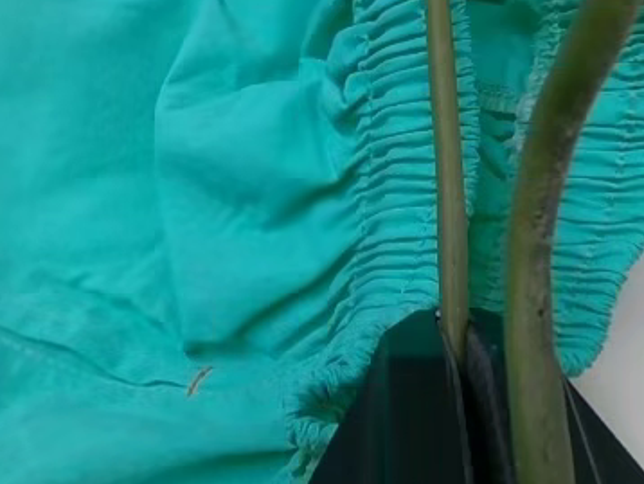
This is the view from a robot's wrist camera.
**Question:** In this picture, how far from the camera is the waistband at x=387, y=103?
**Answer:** about 11.2 cm

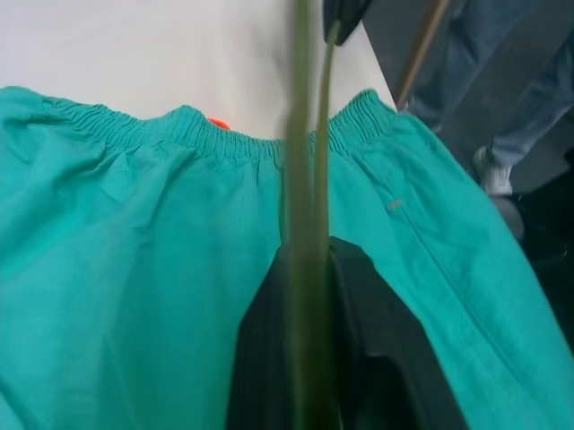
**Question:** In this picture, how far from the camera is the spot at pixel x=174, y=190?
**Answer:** about 19.4 cm

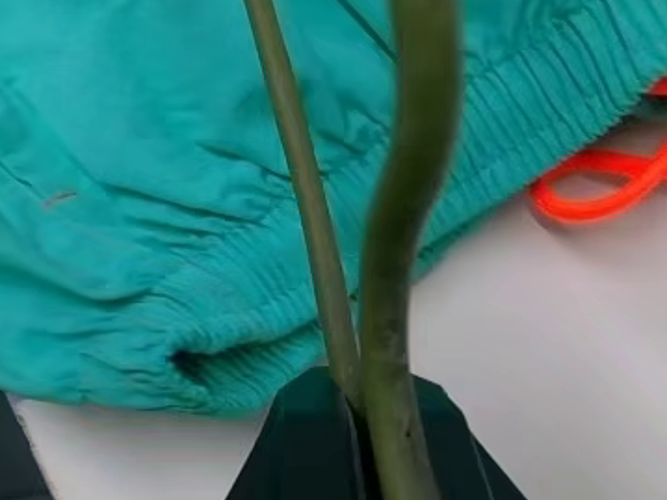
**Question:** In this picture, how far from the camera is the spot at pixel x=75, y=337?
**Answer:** about 13.9 cm

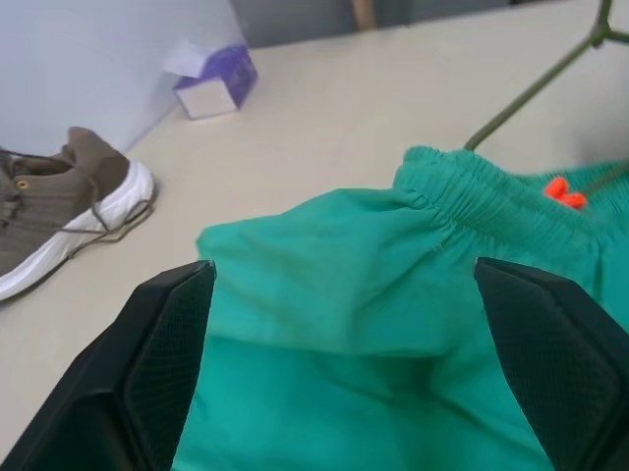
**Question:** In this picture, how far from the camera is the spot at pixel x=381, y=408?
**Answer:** about 19.2 cm

